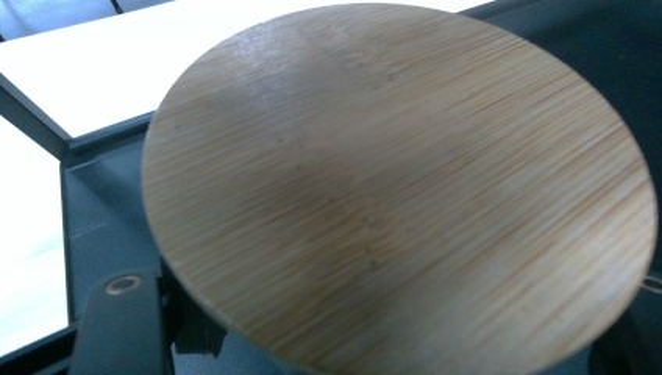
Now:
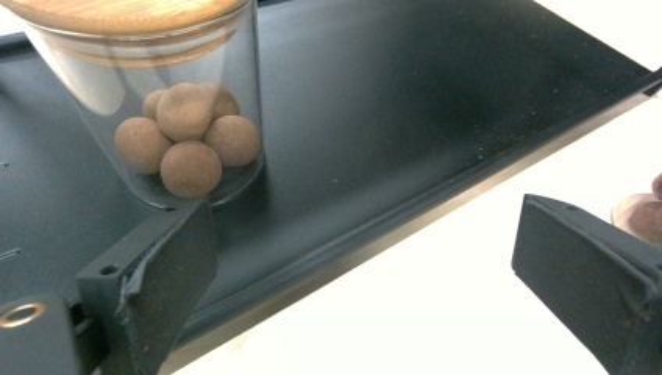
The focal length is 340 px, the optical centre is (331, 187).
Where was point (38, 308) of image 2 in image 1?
on the gripper
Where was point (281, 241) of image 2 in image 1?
out of view
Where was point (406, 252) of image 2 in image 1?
out of view
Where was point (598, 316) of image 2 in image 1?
on the gripper
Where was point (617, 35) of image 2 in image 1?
out of view
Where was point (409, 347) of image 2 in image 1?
out of view
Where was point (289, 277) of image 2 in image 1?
out of view
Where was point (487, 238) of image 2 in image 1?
out of view
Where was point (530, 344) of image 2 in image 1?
out of view
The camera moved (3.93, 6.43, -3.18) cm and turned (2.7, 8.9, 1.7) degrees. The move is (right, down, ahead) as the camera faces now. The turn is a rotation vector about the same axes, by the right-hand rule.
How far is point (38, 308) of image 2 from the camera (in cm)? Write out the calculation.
In image 1: it moves with the camera, so can't triangulate
Depth ≈ 5.5 cm
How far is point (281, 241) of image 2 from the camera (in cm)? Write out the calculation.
In image 1: out of view, so can't triangulate
Depth ≈ 14.3 cm
